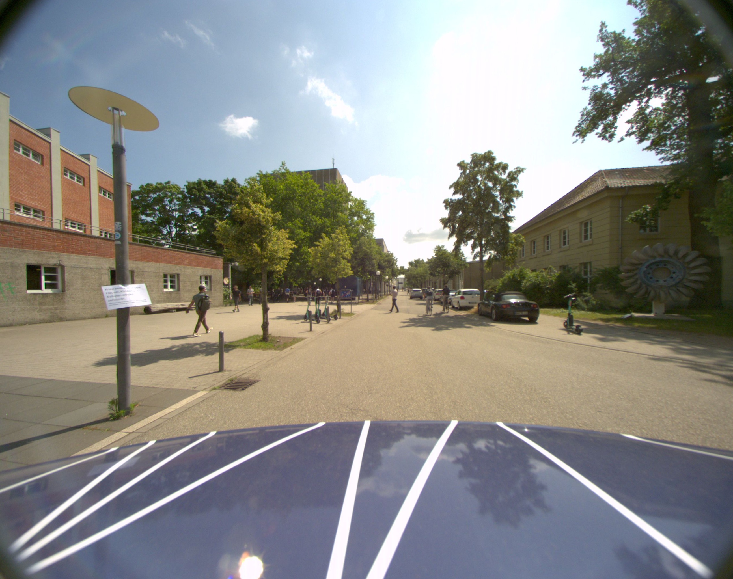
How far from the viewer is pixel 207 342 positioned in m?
8.27

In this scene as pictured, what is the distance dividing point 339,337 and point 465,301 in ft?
36.0

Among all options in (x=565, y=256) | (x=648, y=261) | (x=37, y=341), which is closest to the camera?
(x=37, y=341)

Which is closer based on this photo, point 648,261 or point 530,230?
point 648,261

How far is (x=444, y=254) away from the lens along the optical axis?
2731cm

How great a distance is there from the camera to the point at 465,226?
13506 millimetres

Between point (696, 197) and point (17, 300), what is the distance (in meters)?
32.5

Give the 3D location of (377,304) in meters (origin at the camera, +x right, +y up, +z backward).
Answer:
(1.06, -1.30, -28.30)

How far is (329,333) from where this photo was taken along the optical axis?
1025 cm

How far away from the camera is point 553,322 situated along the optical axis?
1136 centimetres

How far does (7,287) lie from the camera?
986cm

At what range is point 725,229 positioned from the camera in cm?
785

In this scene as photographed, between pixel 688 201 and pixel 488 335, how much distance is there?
54.1ft

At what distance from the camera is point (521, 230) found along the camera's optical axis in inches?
1104

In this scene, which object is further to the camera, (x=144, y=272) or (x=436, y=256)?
(x=436, y=256)

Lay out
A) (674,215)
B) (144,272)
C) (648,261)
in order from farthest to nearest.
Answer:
(674,215)
(144,272)
(648,261)

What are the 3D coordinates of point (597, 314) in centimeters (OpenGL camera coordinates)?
(1177, -113, -1321)

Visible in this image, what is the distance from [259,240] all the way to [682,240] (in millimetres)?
24938

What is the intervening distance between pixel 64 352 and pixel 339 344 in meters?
7.16

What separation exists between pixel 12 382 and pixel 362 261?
991 inches

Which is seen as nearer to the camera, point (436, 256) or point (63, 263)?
point (63, 263)

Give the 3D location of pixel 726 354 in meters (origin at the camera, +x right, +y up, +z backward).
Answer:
(8.28, -1.42, -5.95)

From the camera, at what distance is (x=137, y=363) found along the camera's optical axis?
19.3ft
